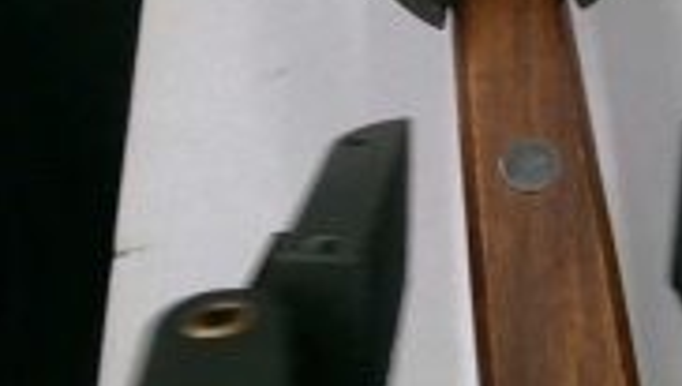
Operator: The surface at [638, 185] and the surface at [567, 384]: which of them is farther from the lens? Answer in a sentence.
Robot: The surface at [638, 185] is farther.
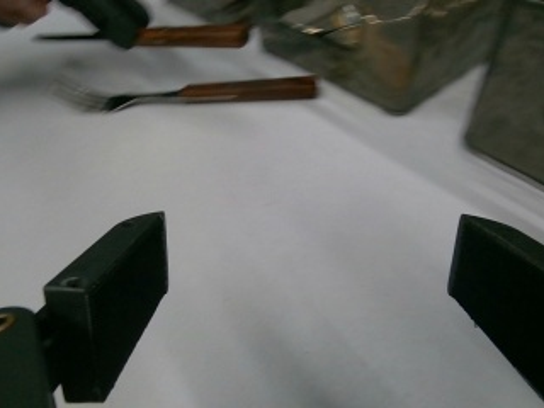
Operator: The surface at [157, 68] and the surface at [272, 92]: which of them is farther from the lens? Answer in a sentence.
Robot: The surface at [157, 68] is farther.
